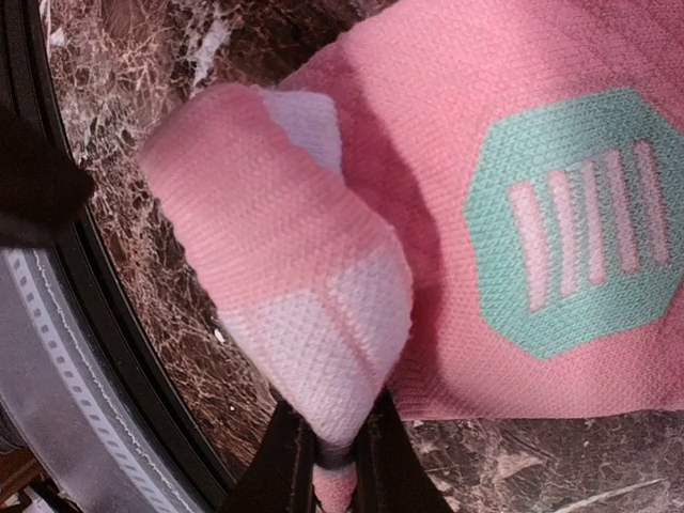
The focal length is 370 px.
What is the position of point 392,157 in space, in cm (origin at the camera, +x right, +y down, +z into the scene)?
(1.2, -1.9, 6.9)

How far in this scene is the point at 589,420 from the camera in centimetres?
8.2

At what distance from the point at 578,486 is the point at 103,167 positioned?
20.6 centimetres

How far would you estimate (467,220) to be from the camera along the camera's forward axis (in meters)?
0.065

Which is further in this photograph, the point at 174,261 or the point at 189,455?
the point at 189,455

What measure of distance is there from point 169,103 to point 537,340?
115mm

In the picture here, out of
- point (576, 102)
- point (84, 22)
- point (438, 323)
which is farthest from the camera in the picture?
point (84, 22)

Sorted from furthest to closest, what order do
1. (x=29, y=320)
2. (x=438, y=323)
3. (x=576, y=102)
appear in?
1. (x=29, y=320)
2. (x=438, y=323)
3. (x=576, y=102)

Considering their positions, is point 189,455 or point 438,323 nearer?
point 438,323

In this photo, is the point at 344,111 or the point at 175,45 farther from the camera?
the point at 175,45

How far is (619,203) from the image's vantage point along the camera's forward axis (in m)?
0.050

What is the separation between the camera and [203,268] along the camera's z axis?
5.7 centimetres

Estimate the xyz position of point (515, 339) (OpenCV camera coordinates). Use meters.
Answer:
(0.037, 0.016, 0.065)

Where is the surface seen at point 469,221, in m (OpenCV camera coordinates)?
(0.026, -0.007, 0.064)

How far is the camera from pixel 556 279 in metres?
0.058

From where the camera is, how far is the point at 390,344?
61mm

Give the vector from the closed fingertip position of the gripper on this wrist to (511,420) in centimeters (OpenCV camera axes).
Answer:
(5.1, 1.8, 1.0)

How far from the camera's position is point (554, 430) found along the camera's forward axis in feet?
0.284

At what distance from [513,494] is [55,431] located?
0.377 meters

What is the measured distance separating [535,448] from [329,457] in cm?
7.2

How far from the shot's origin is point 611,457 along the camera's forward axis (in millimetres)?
82

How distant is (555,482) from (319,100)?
0.440 feet

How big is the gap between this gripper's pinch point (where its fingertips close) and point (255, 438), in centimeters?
7.5

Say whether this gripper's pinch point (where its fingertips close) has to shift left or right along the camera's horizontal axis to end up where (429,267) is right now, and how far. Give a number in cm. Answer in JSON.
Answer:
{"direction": "right", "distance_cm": 1.8}

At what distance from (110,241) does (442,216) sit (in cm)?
12.4

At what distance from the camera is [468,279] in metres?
0.067

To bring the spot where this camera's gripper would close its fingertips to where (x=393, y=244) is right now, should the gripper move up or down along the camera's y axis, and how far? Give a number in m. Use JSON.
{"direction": "up", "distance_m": 0.032}
